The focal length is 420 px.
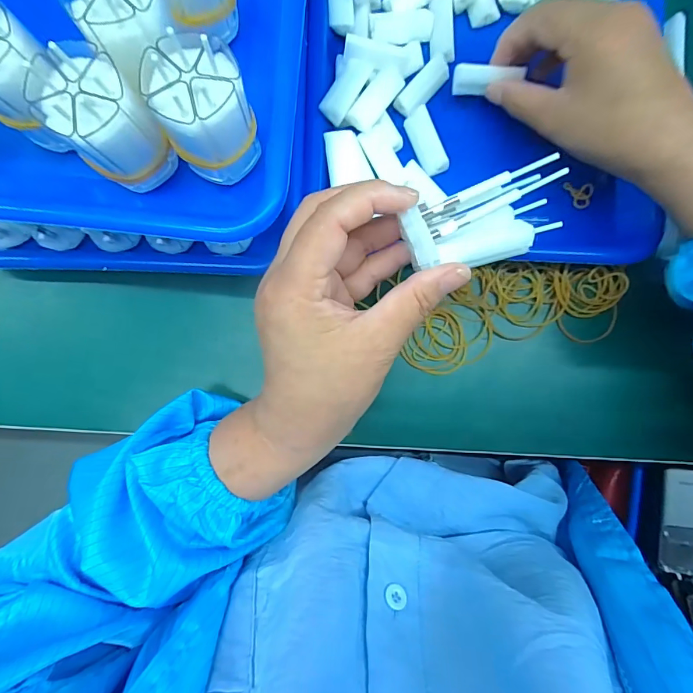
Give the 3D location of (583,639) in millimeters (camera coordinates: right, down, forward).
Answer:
(103, 127, 182)

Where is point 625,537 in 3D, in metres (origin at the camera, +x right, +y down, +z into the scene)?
(0.177, 0.122, 0.267)

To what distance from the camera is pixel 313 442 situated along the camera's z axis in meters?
0.210

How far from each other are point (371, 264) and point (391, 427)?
5.36 inches

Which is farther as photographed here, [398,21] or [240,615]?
[398,21]

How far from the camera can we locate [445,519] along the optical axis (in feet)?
0.959

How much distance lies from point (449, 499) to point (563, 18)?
30.1cm

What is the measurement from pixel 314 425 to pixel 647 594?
198 mm

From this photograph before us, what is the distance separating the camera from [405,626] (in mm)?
213

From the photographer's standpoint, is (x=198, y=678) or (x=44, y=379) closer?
(x=198, y=678)

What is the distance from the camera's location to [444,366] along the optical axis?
0.308 meters

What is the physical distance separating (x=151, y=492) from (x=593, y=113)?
32.7cm

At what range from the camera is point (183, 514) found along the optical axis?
22.2 cm

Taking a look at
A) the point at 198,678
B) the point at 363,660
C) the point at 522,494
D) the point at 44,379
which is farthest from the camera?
the point at 44,379

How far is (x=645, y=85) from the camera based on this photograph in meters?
0.225

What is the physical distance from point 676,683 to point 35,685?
0.885 ft

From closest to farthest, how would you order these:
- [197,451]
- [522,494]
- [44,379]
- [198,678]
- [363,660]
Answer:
[198,678]
[363,660]
[197,451]
[522,494]
[44,379]

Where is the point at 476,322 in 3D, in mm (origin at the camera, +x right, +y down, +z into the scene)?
(96, -18, 309)

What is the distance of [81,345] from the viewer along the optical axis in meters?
0.331

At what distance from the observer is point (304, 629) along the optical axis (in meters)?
0.177

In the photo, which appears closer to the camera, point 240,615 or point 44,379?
point 240,615

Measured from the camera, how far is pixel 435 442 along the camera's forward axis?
1.027ft

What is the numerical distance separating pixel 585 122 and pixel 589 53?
0.035m
